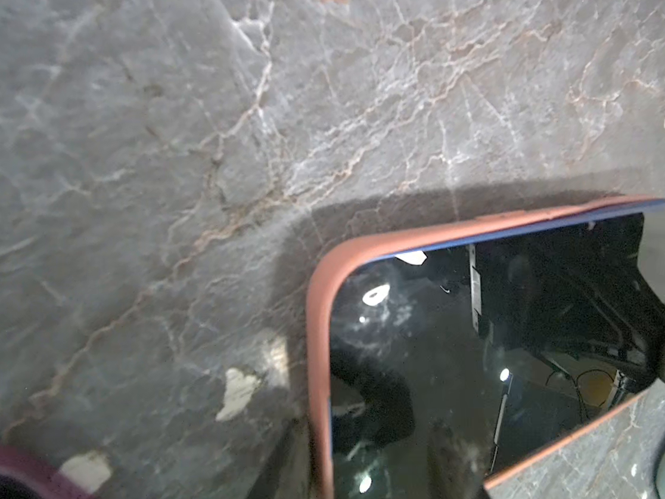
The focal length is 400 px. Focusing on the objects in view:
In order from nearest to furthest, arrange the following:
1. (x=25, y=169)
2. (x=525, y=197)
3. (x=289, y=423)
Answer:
(x=25, y=169)
(x=289, y=423)
(x=525, y=197)

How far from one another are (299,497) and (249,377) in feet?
0.082

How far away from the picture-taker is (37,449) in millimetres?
81

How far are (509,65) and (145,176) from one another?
0.334ft

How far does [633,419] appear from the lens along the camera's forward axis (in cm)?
17.5

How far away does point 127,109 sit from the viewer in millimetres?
75

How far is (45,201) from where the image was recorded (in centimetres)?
7.3

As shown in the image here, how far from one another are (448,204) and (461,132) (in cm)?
1.9

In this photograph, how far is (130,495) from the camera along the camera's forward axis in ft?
0.294

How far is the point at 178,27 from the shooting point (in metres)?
0.076

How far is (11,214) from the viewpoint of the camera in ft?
0.236

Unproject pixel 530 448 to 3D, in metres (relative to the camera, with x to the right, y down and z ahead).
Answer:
(0.062, 0.057, 0.126)

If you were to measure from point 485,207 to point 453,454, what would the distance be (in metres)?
0.065

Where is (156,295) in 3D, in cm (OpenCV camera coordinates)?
(-3.4, 0.8, 8.4)

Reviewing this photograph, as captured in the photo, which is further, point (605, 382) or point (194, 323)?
point (605, 382)

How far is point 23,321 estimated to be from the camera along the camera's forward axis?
0.076m

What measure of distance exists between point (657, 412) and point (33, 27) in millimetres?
259

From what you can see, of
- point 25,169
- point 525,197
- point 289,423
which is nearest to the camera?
point 25,169

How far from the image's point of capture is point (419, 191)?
106 mm

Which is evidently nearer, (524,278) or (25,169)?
(25,169)

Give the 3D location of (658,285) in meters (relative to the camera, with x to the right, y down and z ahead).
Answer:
(0.120, 0.012, 0.139)

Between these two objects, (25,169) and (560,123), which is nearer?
(25,169)
